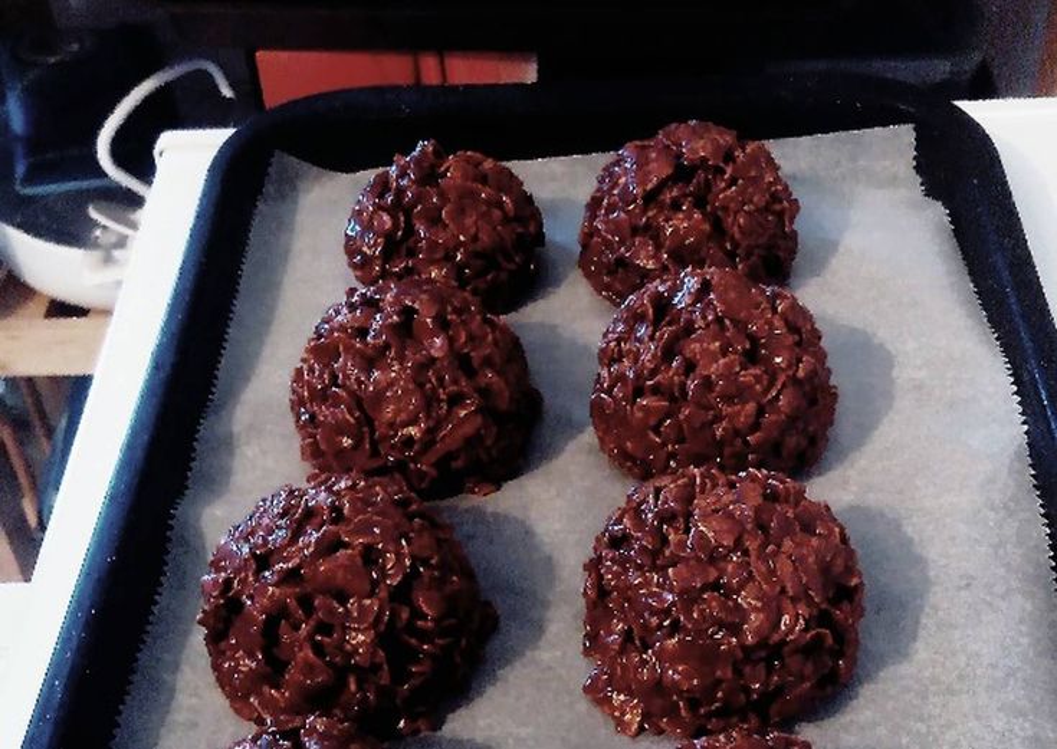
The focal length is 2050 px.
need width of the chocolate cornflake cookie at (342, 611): about 3 in
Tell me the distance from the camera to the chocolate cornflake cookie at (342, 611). about 23 in
